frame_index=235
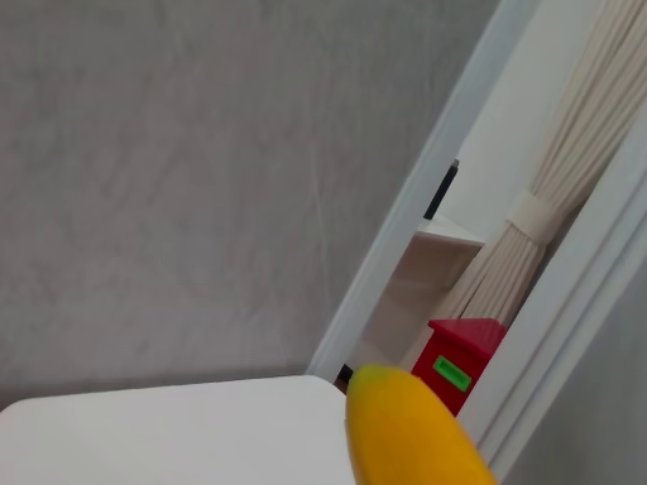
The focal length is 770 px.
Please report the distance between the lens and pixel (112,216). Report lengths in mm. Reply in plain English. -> That's 551 millimeters.
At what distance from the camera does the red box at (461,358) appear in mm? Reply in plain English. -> Around 1704 millimeters.
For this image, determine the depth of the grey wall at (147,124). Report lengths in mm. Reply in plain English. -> 528 millimeters or so.
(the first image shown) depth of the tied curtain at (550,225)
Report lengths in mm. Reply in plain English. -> Maybe 2042 millimeters.
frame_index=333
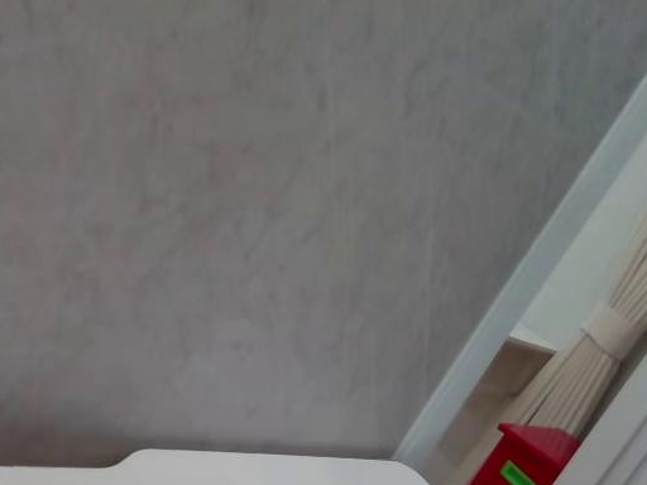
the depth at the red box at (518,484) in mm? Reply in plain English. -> Around 1700 millimeters.
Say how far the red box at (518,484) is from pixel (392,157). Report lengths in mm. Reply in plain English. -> Roughly 1285 millimeters.
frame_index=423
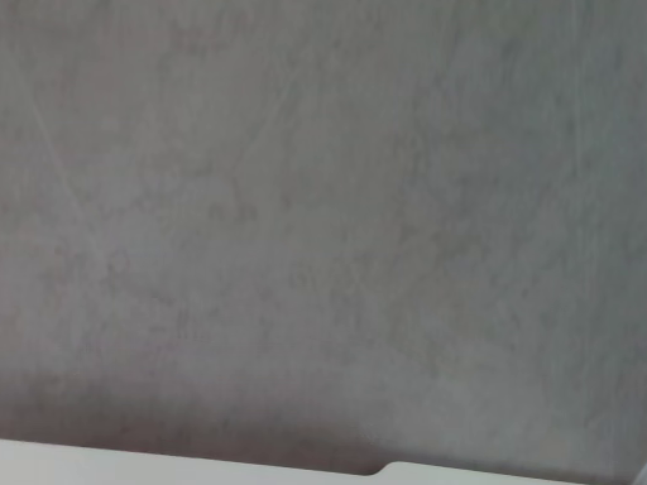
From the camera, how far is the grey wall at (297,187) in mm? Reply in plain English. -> Roughly 499 millimeters.
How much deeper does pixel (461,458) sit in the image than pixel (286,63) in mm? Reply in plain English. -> Looks like 261 millimeters.
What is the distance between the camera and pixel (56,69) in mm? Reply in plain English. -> The depth is 401 millimeters.
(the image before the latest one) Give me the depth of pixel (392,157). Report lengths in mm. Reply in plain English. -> Roughly 619 millimeters from the viewpoint.
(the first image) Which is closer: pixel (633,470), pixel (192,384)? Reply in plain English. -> Should be pixel (192,384).
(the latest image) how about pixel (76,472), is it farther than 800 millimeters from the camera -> no
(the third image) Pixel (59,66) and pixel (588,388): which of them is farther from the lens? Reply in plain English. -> Pixel (588,388) is deeper.
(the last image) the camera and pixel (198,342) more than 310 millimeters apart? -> yes
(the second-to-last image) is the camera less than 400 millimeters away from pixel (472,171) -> no
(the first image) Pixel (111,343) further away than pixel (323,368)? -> no
